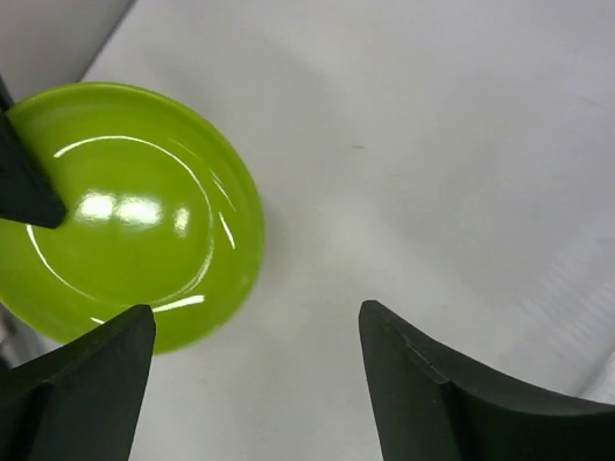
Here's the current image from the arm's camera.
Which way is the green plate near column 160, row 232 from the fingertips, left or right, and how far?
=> 0.055 meters to the left
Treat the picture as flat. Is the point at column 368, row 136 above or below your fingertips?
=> Above
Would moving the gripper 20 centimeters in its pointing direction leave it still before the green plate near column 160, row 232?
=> No
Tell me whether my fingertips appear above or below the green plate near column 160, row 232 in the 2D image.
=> Below
